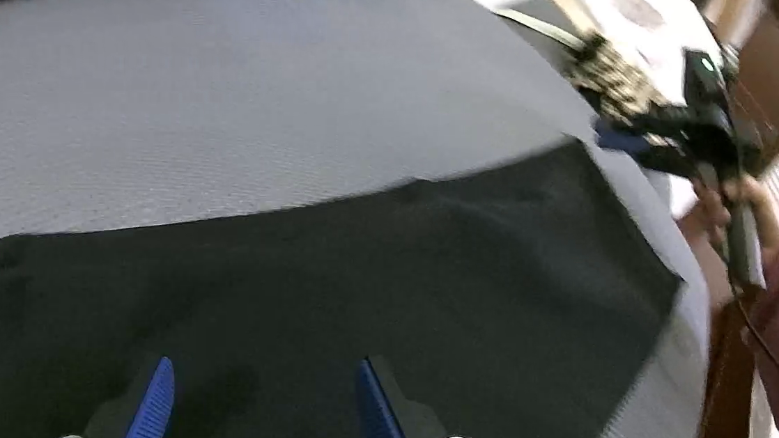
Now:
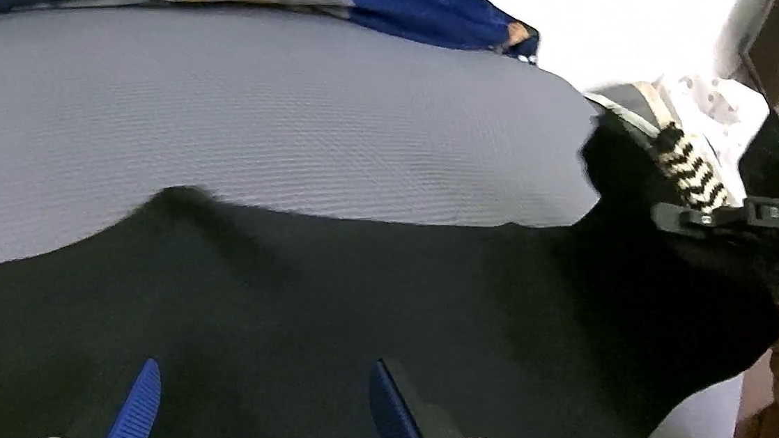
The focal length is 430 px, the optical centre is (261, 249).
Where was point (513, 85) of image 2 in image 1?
[411, 14]
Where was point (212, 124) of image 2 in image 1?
[27, 141]
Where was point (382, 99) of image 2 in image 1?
[237, 58]
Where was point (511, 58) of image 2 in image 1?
out of view
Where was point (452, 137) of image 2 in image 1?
[328, 89]
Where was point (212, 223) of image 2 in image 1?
[16, 282]
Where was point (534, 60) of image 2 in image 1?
out of view
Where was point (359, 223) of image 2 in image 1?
[198, 236]
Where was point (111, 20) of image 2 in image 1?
out of view
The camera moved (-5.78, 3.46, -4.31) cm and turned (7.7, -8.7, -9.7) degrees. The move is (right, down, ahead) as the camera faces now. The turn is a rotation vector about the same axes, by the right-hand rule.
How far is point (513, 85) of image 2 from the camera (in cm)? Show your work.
Same point in image 1: (411, 14)
Lens distortion: too large to triangulate
Depth ~ 46.7 cm
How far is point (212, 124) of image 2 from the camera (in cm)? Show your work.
Same point in image 1: (27, 141)
Lens distortion: too large to triangulate
Depth ~ 28.7 cm
